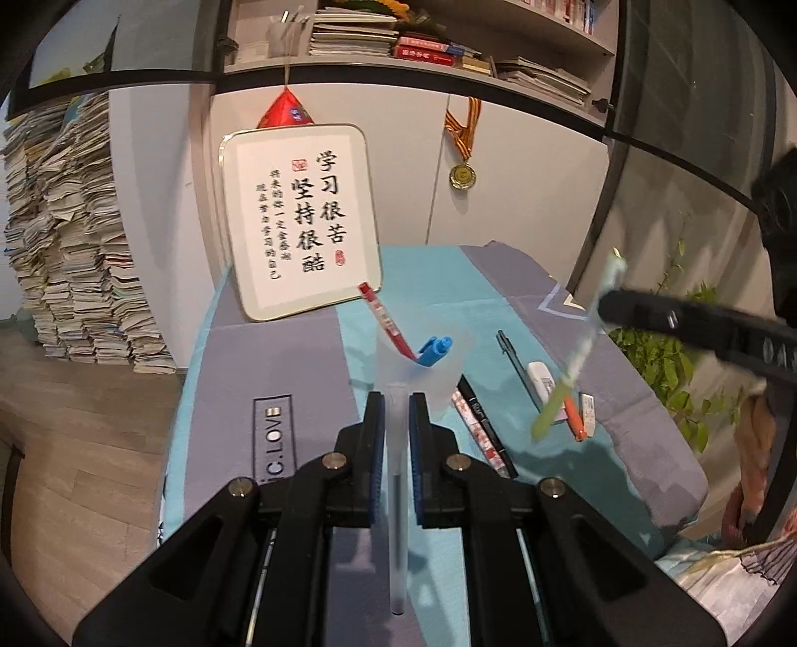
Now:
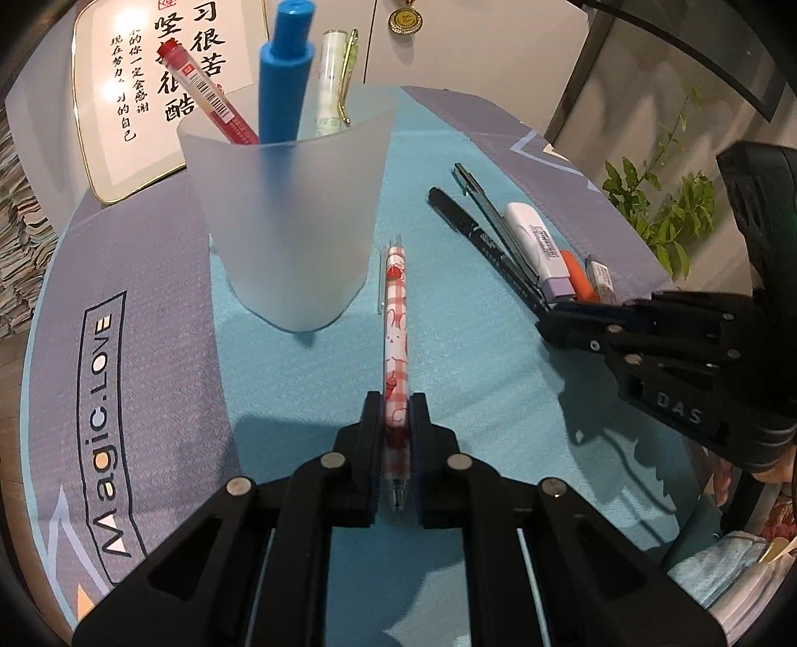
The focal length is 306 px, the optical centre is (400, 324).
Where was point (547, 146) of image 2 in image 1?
[567, 297]
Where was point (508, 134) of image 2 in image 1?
[538, 293]
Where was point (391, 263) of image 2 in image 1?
[460, 402]
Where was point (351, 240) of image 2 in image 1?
[448, 397]
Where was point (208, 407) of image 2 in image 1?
hidden
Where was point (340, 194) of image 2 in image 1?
[450, 382]
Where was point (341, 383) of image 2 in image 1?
hidden
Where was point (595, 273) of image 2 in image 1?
[583, 403]
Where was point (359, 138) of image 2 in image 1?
[461, 363]
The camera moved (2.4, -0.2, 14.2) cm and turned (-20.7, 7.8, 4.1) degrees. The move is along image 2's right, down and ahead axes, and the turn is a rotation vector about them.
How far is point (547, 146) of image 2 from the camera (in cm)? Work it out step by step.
Match in image 1: (567, 297)
Lens distortion: too large to triangulate
Estimated depth ~ 32.1 cm
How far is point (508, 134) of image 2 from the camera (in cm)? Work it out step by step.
Match in image 1: (538, 293)
Lens distortion: too large to triangulate
Estimated depth ~ 31.2 cm
